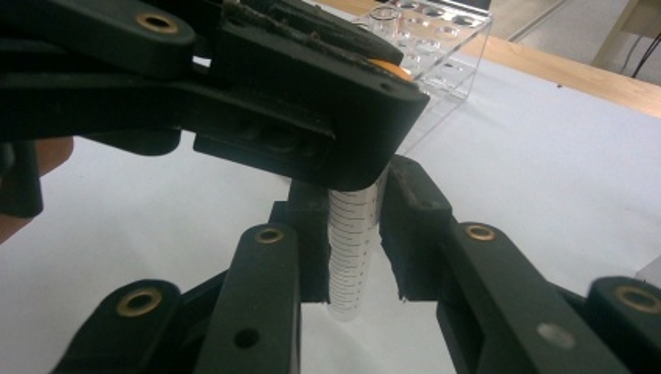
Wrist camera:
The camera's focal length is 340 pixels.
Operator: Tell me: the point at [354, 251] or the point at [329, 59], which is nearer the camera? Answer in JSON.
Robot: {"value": "point at [329, 59]"}
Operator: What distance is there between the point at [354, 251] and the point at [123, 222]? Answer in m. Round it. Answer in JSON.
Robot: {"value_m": 0.18}
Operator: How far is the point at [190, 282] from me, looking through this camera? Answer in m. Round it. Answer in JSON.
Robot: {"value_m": 0.19}
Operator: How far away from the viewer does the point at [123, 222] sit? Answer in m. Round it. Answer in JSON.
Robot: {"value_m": 0.22}
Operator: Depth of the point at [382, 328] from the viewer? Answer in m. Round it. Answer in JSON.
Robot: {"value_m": 0.17}
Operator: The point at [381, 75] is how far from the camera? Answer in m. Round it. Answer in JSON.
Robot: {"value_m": 0.08}
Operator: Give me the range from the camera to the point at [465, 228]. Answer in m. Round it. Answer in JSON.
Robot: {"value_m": 0.08}
